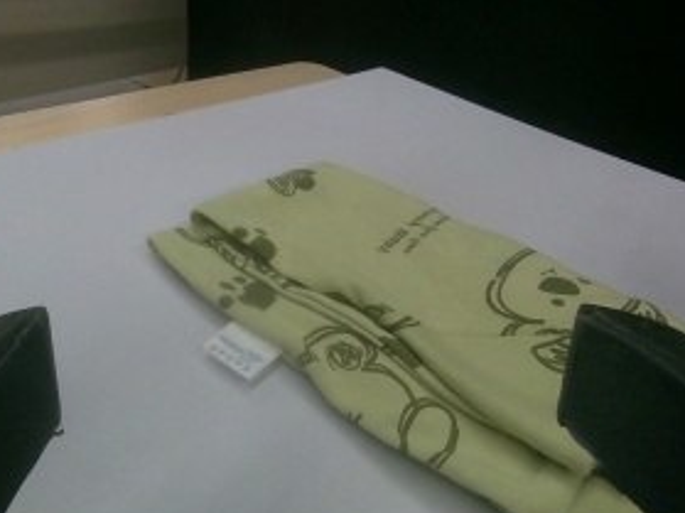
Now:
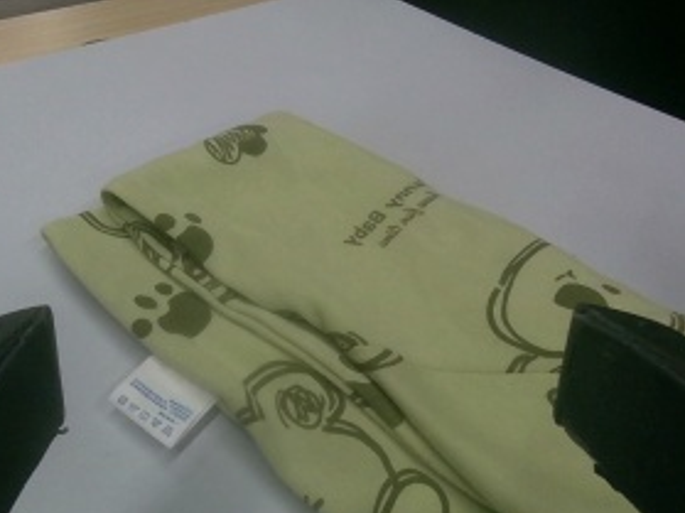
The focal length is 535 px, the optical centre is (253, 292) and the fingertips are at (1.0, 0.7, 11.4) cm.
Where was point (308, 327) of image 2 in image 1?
[349, 305]
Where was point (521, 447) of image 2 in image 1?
[513, 386]
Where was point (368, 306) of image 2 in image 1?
[395, 290]
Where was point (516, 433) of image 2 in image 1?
[509, 376]
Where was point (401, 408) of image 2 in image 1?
[419, 356]
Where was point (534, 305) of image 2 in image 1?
[522, 290]
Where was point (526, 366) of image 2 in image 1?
[516, 331]
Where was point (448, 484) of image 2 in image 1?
[455, 408]
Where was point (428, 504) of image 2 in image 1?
[440, 420]
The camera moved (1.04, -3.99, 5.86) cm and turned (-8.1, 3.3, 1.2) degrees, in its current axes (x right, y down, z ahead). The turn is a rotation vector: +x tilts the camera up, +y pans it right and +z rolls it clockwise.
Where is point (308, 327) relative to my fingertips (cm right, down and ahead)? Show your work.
In image 1: (349, 305)
Lens distortion: small
With the camera's turn undone = (349, 305) rotated by (8.1, -3.3, -1.2) degrees = (317, 228)
Shift in y = 228 - 327 = -99 px
Pixels from centre = 228 - 292 = -64 px
Depth = (focal length * move down - pixels from centre * move ahead) / shift = (535 * (-3.99) - (-64) * 5.86) / (-99) = (-2134.65 - (-375.04)) / (-99) = -1759.61 / (-99) = 17.8 cm
Right of the camera = (x - centre x) * depth / focal length = (308 - 253) * 17.8 / 535 = 1.8 cm
Down from the camera = (y - centre y) * depth / focal length = (327 - 292) * 17.8 / 535 = 1.2 cm
From the fingertips = (right, down, depth) - fingertips = (1.8, 1.2, 17.8) - (1.0, 0.7, 11.4) = (0.8, 0.5, 6.4) cm
Between the fingers? no
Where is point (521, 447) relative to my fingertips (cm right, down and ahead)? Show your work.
In image 1: (513, 386)
Lens distortion: small
With the camera's turn undone = (513, 386) rotated by (8.1, -3.3, -1.2) degrees = (474, 303)
Shift in y = 303 - 447 = -144 px
Pixels from centre = 303 - 292 = 11 px
Depth = (focal length * move down - pixels from centre * move ahead) / shift = (535 * (-3.99) - 11 * 5.86) / (-144) = (-2134.65 - 64.46) / (-144) = -2199.11 / (-144) = 15.3 cm
Right of the camera = (x - centre x) * depth / focal length = (521 - 253) * 15.3 / 535 = 7.7 cm
Down from the camera = (y - centre y) * depth / focal length = (447 - 292) * 15.3 / 535 = 4.4 cm
From the fingertips = (right, down, depth) - fingertips = (7.7, 4.4, 15.3) - (1.0, 0.7, 11.4) = (6.7, 3.7, 3.9) cm
Between the fingers? no
